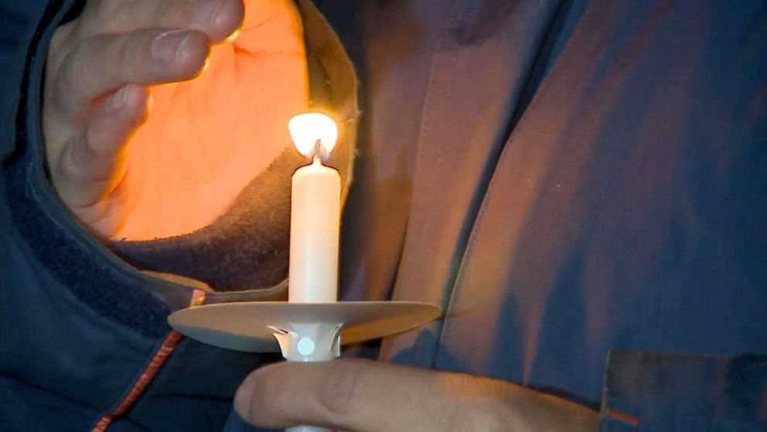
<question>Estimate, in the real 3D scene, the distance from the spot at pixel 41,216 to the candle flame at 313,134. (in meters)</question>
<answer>Somewhere around 0.119 m.</answer>
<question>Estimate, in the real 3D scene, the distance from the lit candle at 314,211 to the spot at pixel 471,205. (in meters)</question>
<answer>Somewhere around 0.103 m.</answer>
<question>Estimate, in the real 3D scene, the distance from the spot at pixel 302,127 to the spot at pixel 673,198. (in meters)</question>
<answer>Somewhere around 0.138 m.</answer>
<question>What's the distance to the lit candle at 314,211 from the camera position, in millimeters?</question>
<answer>Approximately 398 mm.</answer>
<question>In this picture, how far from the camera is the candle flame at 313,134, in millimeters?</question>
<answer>413 mm or so.</answer>
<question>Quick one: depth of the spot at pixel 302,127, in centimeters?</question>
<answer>Its depth is about 41.5 cm.</answer>
